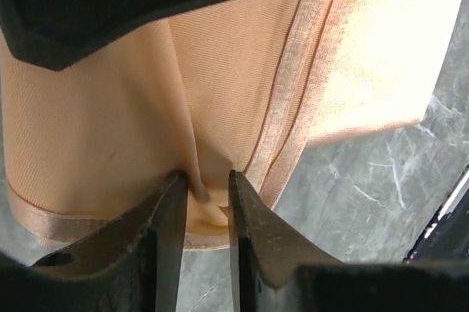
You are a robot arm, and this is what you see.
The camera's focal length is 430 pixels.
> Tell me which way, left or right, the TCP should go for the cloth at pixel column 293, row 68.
right
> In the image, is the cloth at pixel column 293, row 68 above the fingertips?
yes
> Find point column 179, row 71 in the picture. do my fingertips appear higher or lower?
lower
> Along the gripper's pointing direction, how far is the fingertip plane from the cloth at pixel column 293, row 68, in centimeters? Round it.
3
